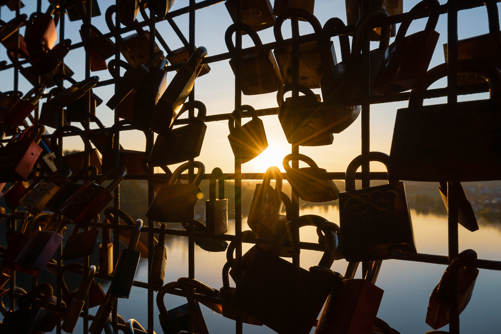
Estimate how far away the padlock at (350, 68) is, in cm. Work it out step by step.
Edges: (338, 18), (338, 101)
True span ≈ 5.6 cm
Span in pixels = 101 - 18 = 83 px
Focal length ≈ 340 px
Distance from the camera = focal length * true span / span in pixels = 340 * 5.6 / 83 = 22.9 cm
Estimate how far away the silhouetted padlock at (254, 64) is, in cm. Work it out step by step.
Edges: (239, 22), (264, 93)
True span ≈ 5.8 cm
Span in pixels = sqrt((264 - 239)^2 + (93 - 22)^2) = 75 px
Distance from the camera = focal length * true span / span in pixels = 340 * 5.8 / 75 = 26.3 cm
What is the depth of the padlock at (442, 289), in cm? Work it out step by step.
Edges: (476, 253), (431, 327)
True span ≈ 5.2 cm
Span in pixels = sqrt((476 - 431)^2 + (327 - 253)^2) = 87 px
Distance from the camera = focal length * true span / span in pixels = 340 * 5.2 / 87 = 20.3 cm
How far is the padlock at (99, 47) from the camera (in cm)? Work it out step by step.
Edges: (90, 24), (104, 69)
True span ≈ 5.6 cm
Span in pixels = sqrt((104 - 90)^2 + (69 - 24)^2) = 47 px
Distance from the camera = focal length * true span / span in pixels = 340 * 5.6 / 47 = 40.5 cm
